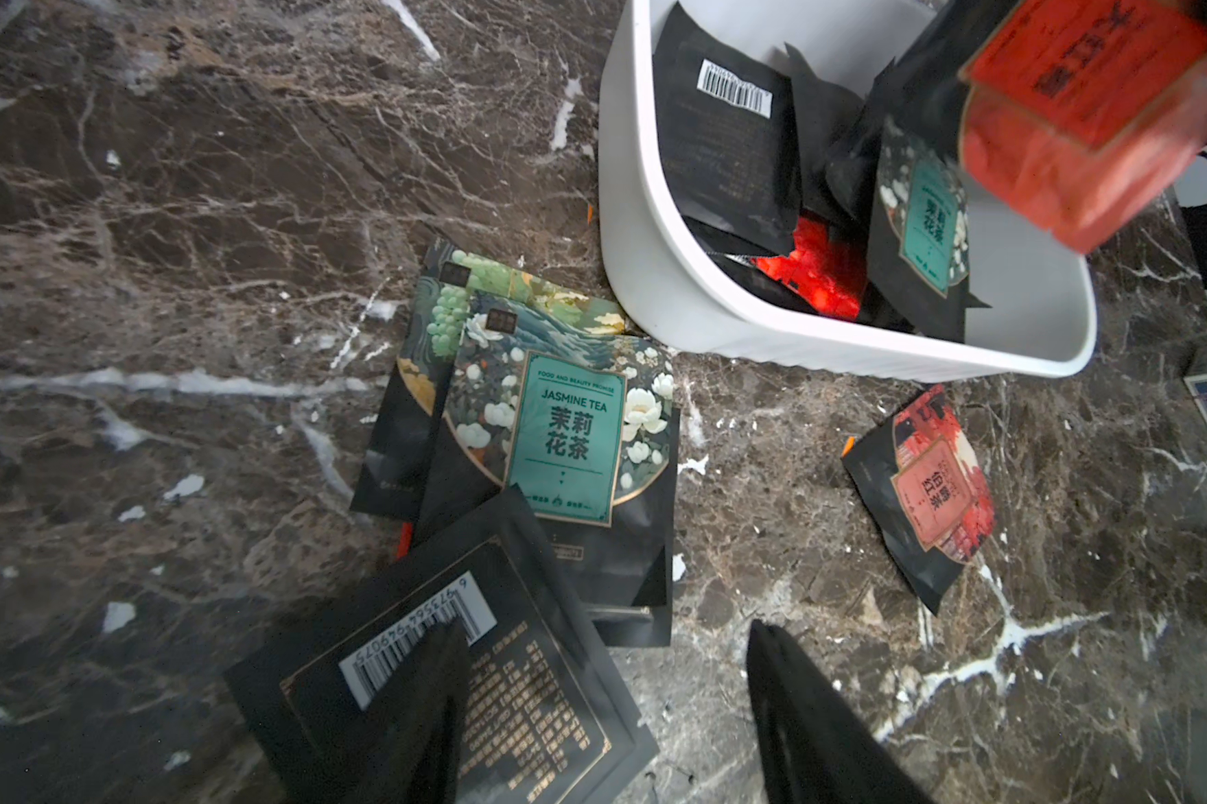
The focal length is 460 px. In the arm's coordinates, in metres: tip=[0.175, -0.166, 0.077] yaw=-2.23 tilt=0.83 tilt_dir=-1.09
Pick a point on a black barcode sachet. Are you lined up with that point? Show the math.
Black barcode sachet: pixel (534, 704)
Where the gripper would land if lowered straight down: (554, 608)
Offset right in the picture ≈ -0.004 m
Offset up in the picture ≈ -0.023 m
Picture right, in the arm's axes = (cos(yaw), sin(yaw)) = (cos(-2.23), sin(-2.23)) = (-0.612, -0.790)
Picture up, in the arm's axes = (-sin(yaw), cos(yaw)) = (0.790, -0.612)
Move = offset right · picture right + offset up · picture up = -0.004 · (-0.612, -0.790) + (-0.023) · (0.790, -0.612) = (-0.016, 0.017) m
Target = tip + move = (0.175, -0.166) + (-0.016, 0.017) = (0.159, -0.149) m
Length of the move = √((-0.016)² + 0.017²) = 0.023 m
Lined up (within 0.02 m)? 0.023 ≥ 0.02, so no
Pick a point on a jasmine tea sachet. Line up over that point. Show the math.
Jasmine tea sachet: pixel (567, 440)
Where the gripper would land if lowered straight down: (554, 608)
Offset right in the picture ≈ 0.004 m
Offset up in the picture ≈ 0.047 m
Picture right, in the arm's axes = (cos(yaw), sin(yaw)) = (cos(-2.23), sin(-2.23)) = (-0.612, -0.790)
Picture up, in the arm's axes = (-sin(yaw), cos(yaw)) = (0.790, -0.612)
Move = offset right · picture right + offset up · picture up = 0.004 · (-0.612, -0.790) + 0.047 · (0.790, -0.612) = (0.035, -0.032) m
Target = tip + move = (0.175, -0.166) + (0.035, -0.032) = (0.210, -0.198) m
Length of the move = √(0.035² + (-0.032)²) = 0.047 m
Lined up to begin with (within 0.02 m)? 0.047 ≥ 0.02, so no
